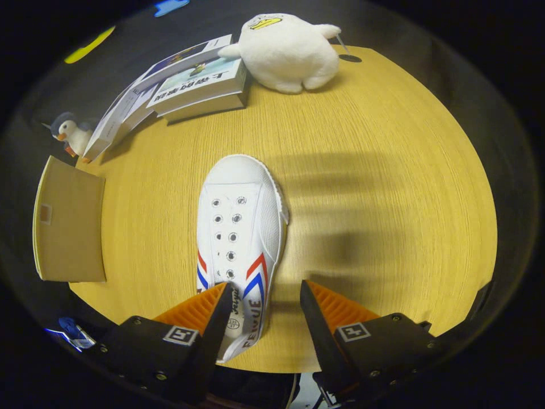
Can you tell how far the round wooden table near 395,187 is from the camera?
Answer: The z-distance from the camera to the round wooden table near 395,187 is 0.191 metres.
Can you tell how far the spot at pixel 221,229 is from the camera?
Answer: The z-distance from the camera to the spot at pixel 221,229 is 0.163 metres.
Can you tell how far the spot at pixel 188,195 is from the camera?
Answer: The z-distance from the camera to the spot at pixel 188,195 is 0.242 metres.
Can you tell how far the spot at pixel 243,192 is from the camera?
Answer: The z-distance from the camera to the spot at pixel 243,192 is 0.169 metres.
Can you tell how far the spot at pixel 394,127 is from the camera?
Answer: The z-distance from the camera to the spot at pixel 394,127 is 0.211 metres.
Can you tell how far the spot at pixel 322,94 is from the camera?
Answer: The z-distance from the camera to the spot at pixel 322,94 is 0.248 metres.
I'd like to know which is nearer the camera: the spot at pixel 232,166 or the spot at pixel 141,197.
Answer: Comparing the spot at pixel 232,166 and the spot at pixel 141,197, the smaller distance from the camera belongs to the spot at pixel 232,166.
